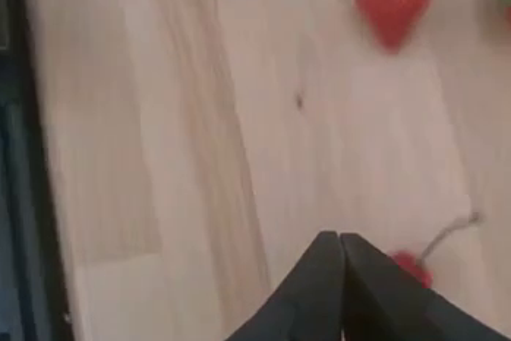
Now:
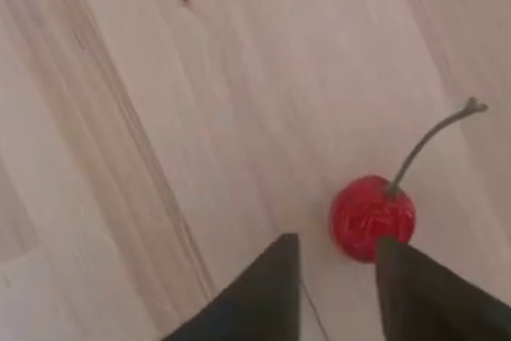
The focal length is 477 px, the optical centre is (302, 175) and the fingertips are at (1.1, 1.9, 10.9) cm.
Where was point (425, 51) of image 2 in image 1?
[459, 170]
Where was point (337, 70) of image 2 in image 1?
[394, 171]
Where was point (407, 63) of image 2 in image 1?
[445, 175]
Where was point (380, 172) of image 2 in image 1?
[412, 248]
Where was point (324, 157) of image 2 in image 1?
[372, 230]
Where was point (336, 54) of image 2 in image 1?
[395, 161]
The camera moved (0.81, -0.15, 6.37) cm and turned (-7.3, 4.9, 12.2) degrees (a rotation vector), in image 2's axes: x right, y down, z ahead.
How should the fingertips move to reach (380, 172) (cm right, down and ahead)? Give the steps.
In image 1: (412, 248)
Lens distortion: small
With the camera's turn undone = (412, 248) rotated by (7.3, -4.9, -12.2) degrees = (375, 166)
Shift in y = 166 - 172 = -6 px, too small to triangulate
Depth ≈ 15.7 cm
Right of the camera = (x - centre x) · depth / focal length = (380 - 302) · 15.7 / 477 = 2.6 cm
Down from the camera = (y - centre y) · depth / focal length = (172 - 175) · 15.7 / 477 = -0.1 cm
Offset = (right, down, depth) - fingertips = (2.6, -0.1, 15.7) - (1.1, 1.9, 10.9) = (1.5, -2.0, 4.8) cm
Between the fingers? no
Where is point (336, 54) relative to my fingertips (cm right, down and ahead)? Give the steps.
In image 1: (395, 161)
Lens distortion: small
With the camera's turn undone = (395, 161) rotated by (7.3, -4.9, -12.2) degrees = (343, 85)
Shift in y = 85 - 54 = 31 px
Pixels from centre = 85 - 175 = -90 px
Depth = (focal length · move down - pixels from centre · move ahead) / shift = (477 · (-0.15) - (-90) · 6.37) / 31 = (-71.55 - (-573.3)) / 31 = 501.75 / 31 = 16.2 cm
Right of the camera = (x - centre x) · depth / focal length = (336 - 302) · 16.2 / 477 = 1.2 cm
Down from the camera = (y - centre y) · depth / focal length = (54 - 175) · 16.2 / 477 = -4.1 cm
Offset = (right, down, depth) - fingertips = (1.2, -4.1, 16.2) - (1.1, 1.9, 10.9) = (0.1, -6.0, 5.3) cm
Between the fingers? no
